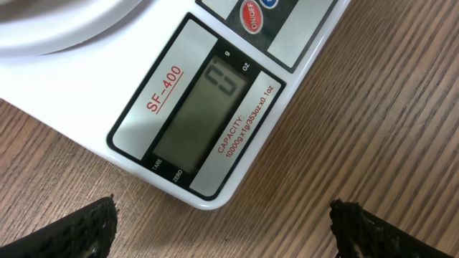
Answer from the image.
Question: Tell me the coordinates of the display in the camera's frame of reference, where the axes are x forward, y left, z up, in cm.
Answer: 10.6, 1.8, -0.2

